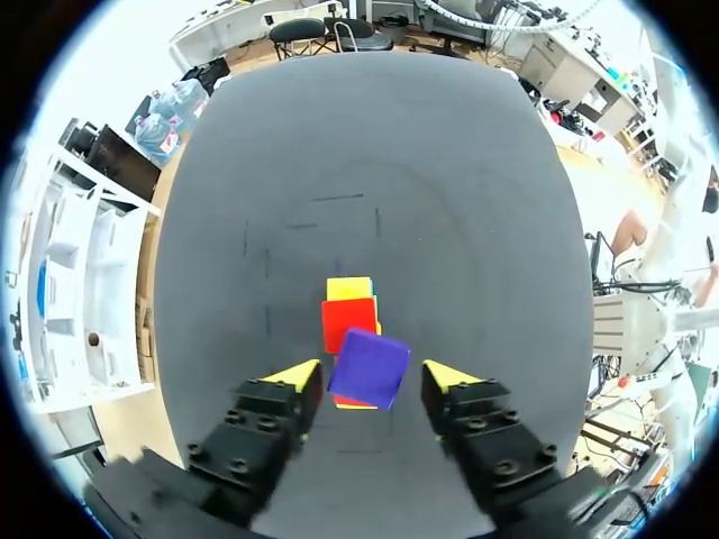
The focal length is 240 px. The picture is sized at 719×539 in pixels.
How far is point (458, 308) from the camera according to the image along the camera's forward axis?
248 millimetres

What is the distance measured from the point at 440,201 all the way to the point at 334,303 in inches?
7.97

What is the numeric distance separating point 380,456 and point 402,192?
31.8 cm

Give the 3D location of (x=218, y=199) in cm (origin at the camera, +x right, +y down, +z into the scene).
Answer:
(-21.4, -10.6, 27.1)

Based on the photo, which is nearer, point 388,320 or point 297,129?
point 388,320

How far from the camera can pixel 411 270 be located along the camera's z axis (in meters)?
0.254

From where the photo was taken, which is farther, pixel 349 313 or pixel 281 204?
pixel 281 204

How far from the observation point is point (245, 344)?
0.240 metres

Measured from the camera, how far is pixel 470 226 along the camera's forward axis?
0.863ft

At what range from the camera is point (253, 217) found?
0.266 meters

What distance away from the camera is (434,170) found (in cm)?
27.5

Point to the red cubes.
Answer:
(347, 322)

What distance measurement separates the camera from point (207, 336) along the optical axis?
241 mm

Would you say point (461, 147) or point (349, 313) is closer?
point (349, 313)

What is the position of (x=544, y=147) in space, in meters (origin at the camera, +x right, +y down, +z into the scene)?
(0.309, -0.226, 0.290)

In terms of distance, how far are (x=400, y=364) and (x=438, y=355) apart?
0.496ft

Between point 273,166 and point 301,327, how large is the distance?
0.214 metres

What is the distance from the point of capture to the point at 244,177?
10.86 inches
